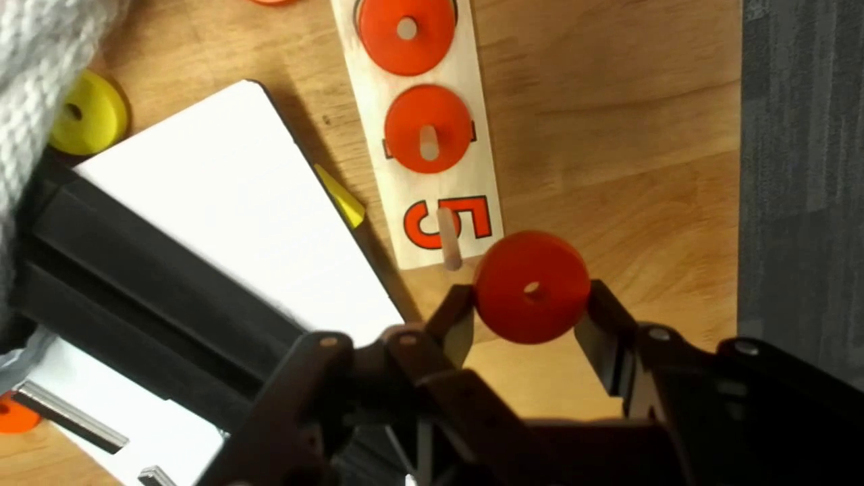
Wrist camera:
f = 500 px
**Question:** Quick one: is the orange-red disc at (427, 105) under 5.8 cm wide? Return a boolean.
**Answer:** True

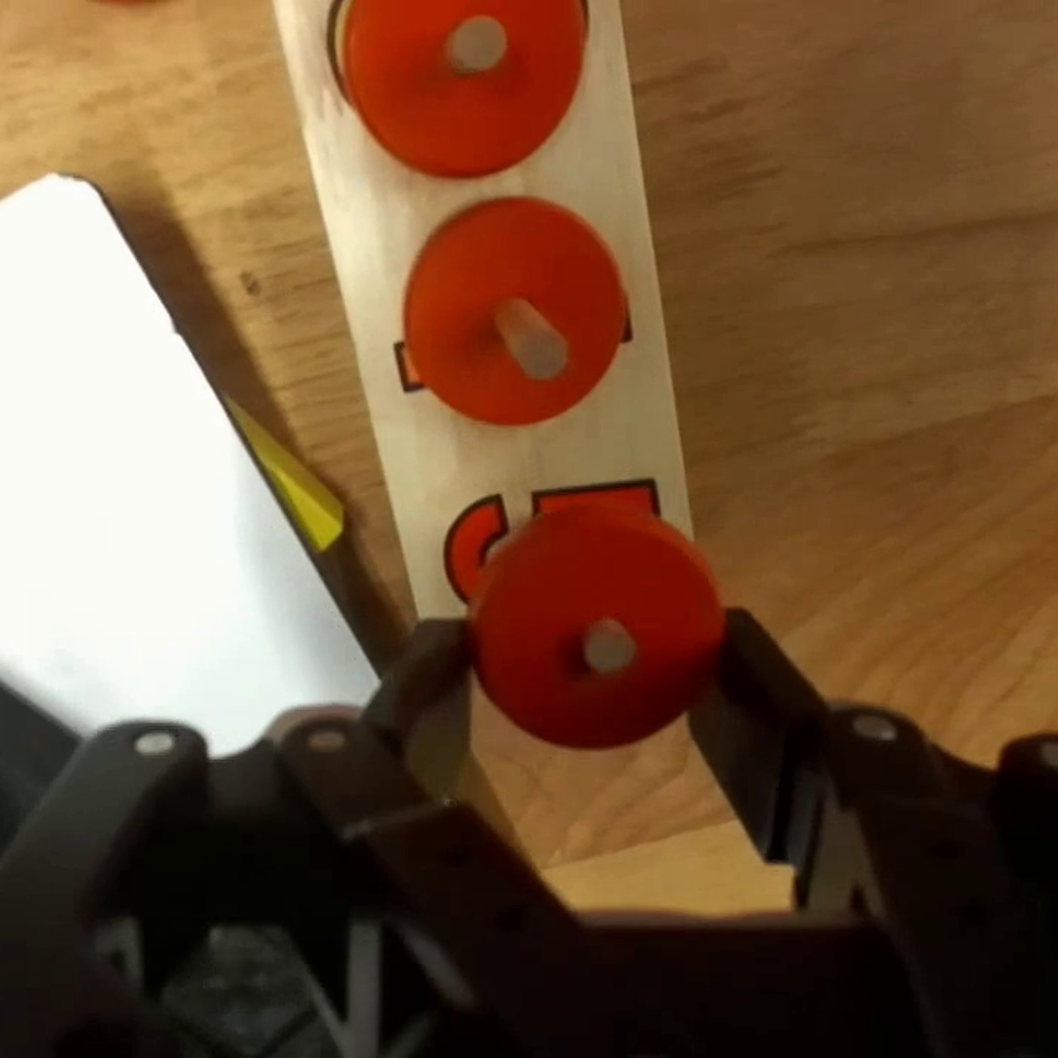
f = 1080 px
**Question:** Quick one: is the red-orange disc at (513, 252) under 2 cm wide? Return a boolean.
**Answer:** False

